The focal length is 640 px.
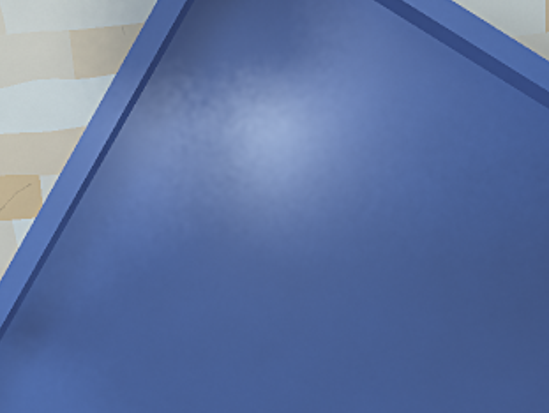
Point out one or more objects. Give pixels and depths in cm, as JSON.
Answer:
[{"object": "tray", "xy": [323, 269], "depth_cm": 23.1}]

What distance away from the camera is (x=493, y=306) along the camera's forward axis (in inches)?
9.36

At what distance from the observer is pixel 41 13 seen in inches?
8.22

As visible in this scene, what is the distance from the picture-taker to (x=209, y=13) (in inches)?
8.27

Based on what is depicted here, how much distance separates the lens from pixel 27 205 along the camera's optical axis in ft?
0.726

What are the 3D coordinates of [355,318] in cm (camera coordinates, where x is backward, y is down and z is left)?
(-23.5, 4.0, -2.9)

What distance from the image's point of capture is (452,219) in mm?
230

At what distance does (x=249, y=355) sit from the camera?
0.235 meters

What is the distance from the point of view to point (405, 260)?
0.232 metres

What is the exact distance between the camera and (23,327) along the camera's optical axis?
0.227 m
